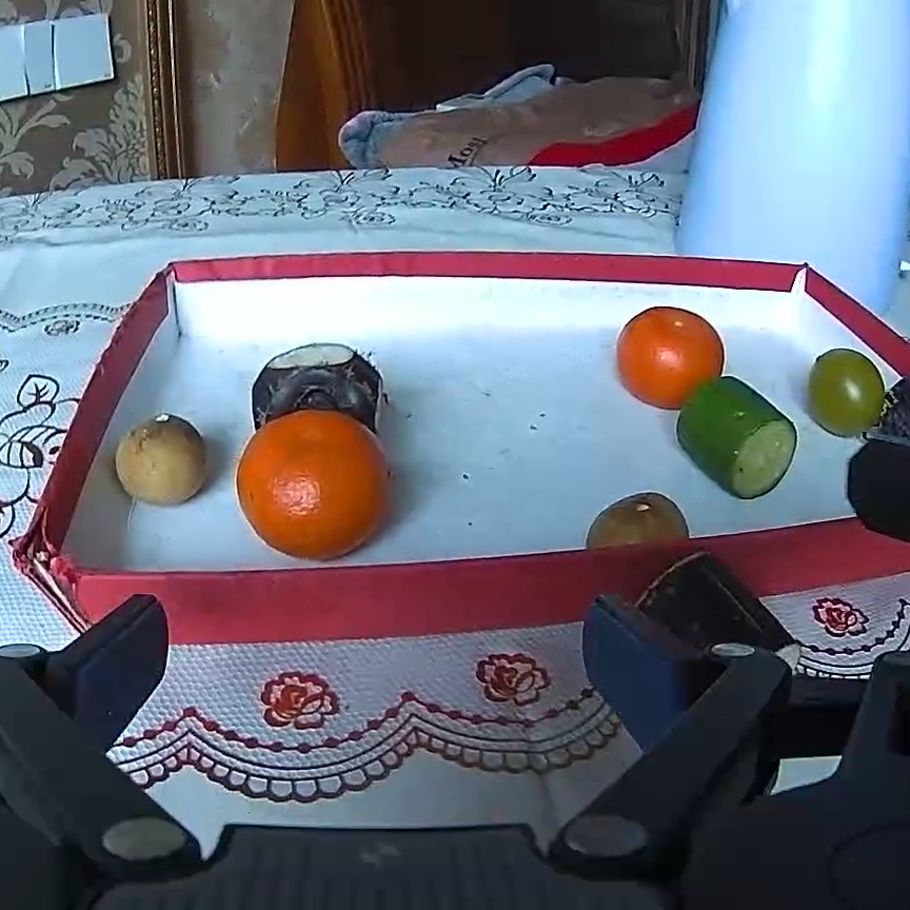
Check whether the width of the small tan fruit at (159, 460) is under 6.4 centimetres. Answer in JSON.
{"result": true}
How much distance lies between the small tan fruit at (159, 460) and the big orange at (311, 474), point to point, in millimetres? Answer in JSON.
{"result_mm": 52}
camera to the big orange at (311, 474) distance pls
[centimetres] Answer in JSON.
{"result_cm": 20.7}
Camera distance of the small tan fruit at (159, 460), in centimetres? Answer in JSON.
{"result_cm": 22.8}
